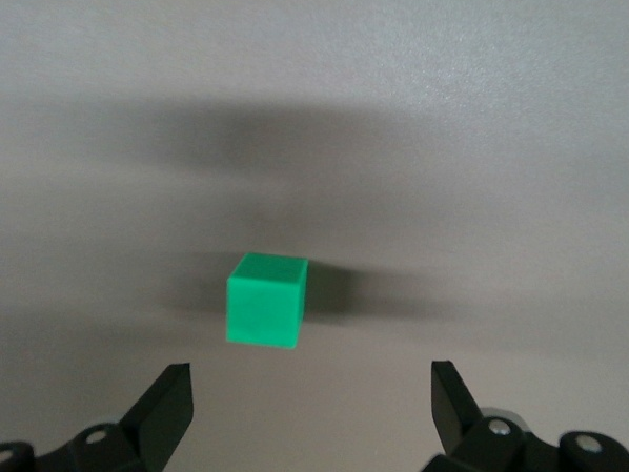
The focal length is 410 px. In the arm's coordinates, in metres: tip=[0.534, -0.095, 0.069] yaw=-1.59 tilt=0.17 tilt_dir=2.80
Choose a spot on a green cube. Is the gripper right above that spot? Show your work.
Green cube: pixel (267, 300)
Going straight down, the gripper lands at: (325, 293)
Error right in the image ~ -0.025 m
Error up in the image ~ 0.014 m
Image right, in the arm's axes = (cos(yaw), sin(yaw)) = (cos(-1.59), sin(-1.59)) = (-0.019, -1.000)
Image up, in the arm's axes = (-sin(yaw), cos(yaw)) = (1.000, -0.019)
Move = error right * image right + error up * image up = -0.025 * (-0.019, -1.000) + 0.014 * (1.000, -0.019) = (0.014, 0.025) m
New position = tip + move = (0.534, -0.095) + (0.014, 0.025) = (0.548, -0.070) m
Distance to move = sqrt(0.014**2 + 0.025**2) = 0.029 m
Lined up (within 0.02 m)? 0.029 >= 0.02, so no
